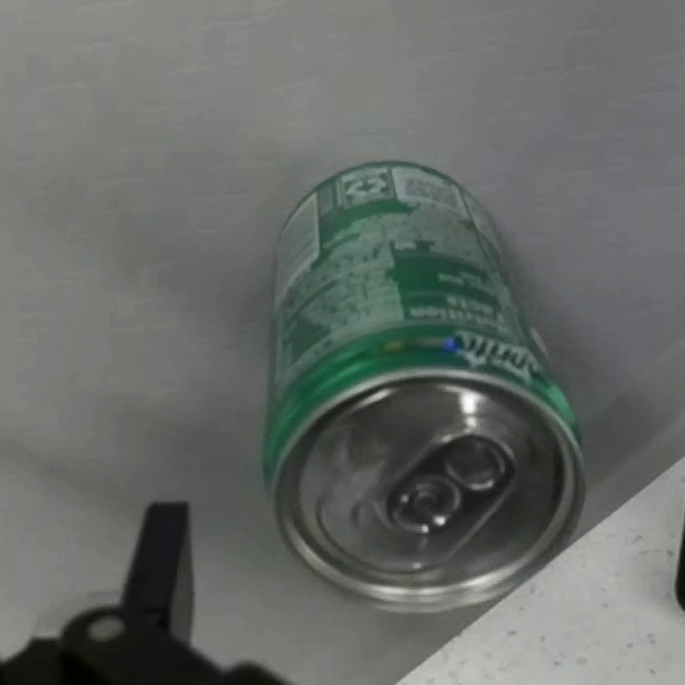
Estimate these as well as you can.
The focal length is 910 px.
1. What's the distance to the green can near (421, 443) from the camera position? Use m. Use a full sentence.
In this image, the depth of the green can near (421, 443) is roughly 0.152 meters.
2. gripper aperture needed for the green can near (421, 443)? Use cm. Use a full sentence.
The width of the green can near (421, 443) is 5.3 centimeters.
